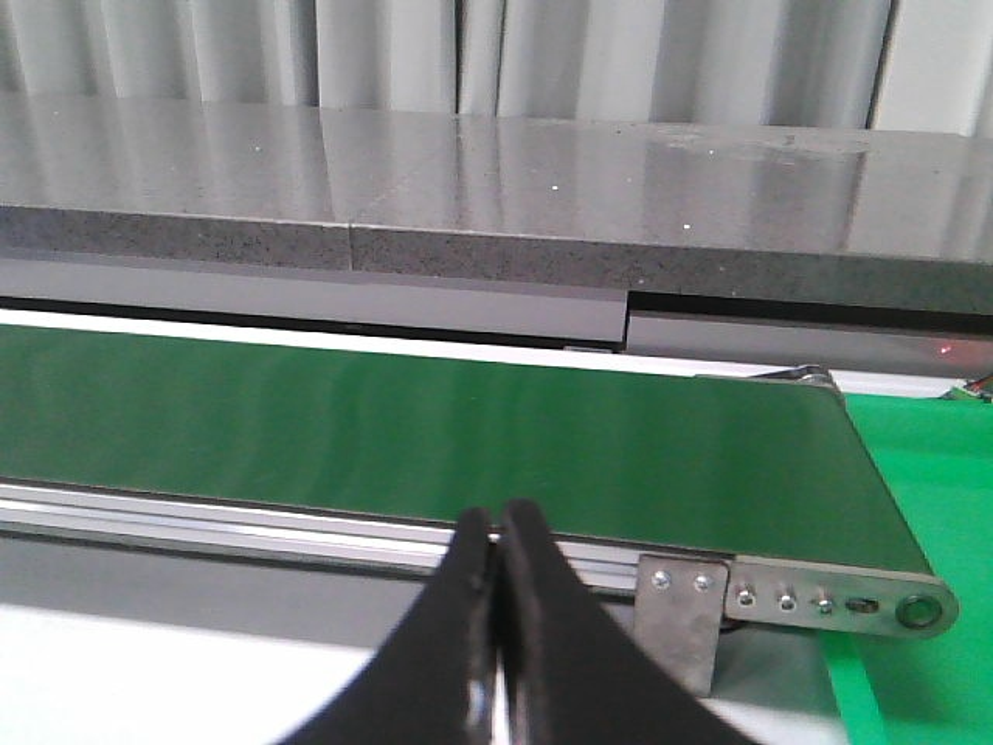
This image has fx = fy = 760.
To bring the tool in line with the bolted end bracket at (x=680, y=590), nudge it right.
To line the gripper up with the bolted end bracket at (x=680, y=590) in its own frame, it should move 6.9 centimetres right and 12.0 centimetres down.
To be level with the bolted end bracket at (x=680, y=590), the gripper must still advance 15.0 centimetres.
